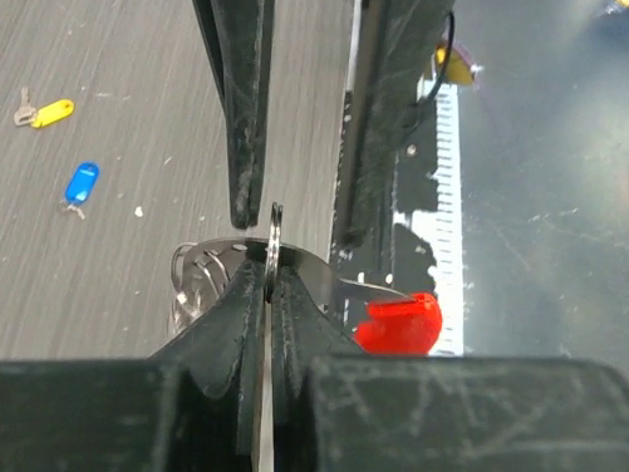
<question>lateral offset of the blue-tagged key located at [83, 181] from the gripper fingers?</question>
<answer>18.8cm to the left.</answer>
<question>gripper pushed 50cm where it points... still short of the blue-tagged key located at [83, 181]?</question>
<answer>Nope.</answer>
